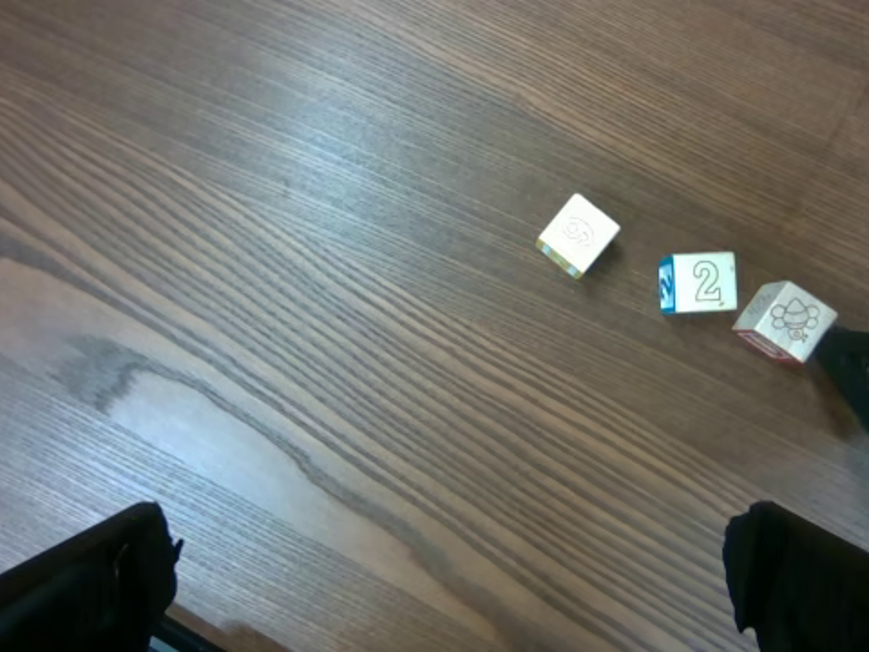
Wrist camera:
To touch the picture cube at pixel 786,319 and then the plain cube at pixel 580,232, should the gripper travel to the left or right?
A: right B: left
B: left
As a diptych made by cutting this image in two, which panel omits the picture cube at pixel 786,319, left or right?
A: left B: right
A: left
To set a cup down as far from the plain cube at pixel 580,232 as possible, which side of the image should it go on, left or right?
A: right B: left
B: left
